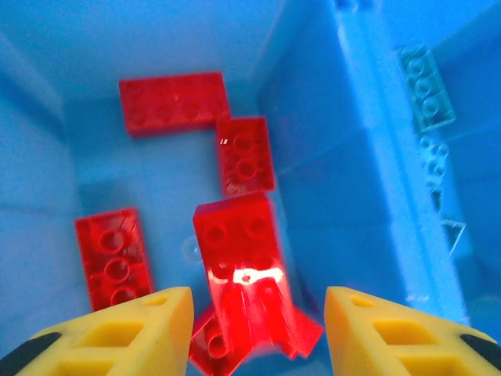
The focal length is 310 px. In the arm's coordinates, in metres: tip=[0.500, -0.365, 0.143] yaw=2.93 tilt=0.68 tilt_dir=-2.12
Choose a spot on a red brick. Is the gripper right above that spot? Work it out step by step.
Red brick: at (238, 243)
Going straight down, the gripper lands at: (231, 285)
Gap right in the picture ≈ 0.002 m
Gap up in the picture ≈ 0.019 m
Picture right, in the arm's axes = (cos(yaw), sin(yaw)) = (cos(2.93), sin(2.93)) = (-0.978, 0.210)
Picture up, in the arm's axes = (-sin(yaw), cos(yaw)) = (-0.210, -0.978)
Move = gap right × picture right + gap up × picture up = 0.002 × (-0.978, 0.210) + 0.019 × (-0.210, -0.978) = (-0.006, -0.018) m
Goal = tip + move = (0.500, -0.365) + (-0.006, -0.018) = (0.494, -0.383) m
Length of the move = √((-0.006)² + (-0.018)²) = 0.019 m
Lined up (within 0.02 m)? 0.019 < 0.02, so yes
